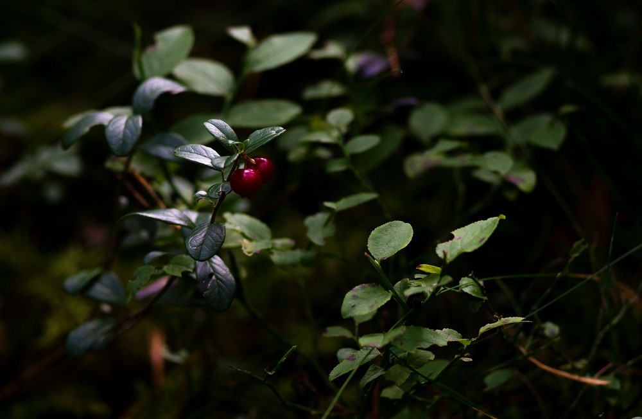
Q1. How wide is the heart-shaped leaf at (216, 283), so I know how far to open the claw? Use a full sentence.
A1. Side to side, the width of the heart-shaped leaf at (216, 283) is about 10mm.

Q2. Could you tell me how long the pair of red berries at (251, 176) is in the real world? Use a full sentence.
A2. The longest visible dimension of the pair of red berries at (251, 176) is 12mm.

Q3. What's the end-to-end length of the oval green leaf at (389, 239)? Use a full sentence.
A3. Measured along its longest side, the oval green leaf at (389, 239) is about 12mm.

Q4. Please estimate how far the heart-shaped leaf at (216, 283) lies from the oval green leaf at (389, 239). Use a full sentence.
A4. The distance separating the heart-shaped leaf at (216, 283) and the oval green leaf at (389, 239) is roughly 47mm.

